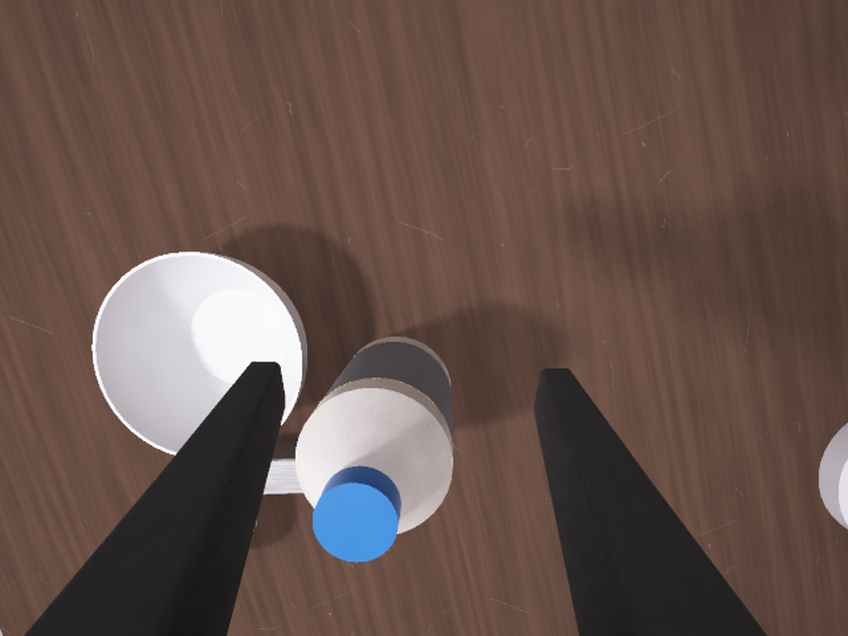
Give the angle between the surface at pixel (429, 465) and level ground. about 55 deg
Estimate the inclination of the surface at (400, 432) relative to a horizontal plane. about 55 deg
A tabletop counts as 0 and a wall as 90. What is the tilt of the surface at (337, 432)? about 55 deg
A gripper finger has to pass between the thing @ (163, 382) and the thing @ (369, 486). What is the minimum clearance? about 0.5 inches
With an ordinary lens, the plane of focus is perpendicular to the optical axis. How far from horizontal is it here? about 10 deg
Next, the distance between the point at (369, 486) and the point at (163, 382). about 7.5 inches
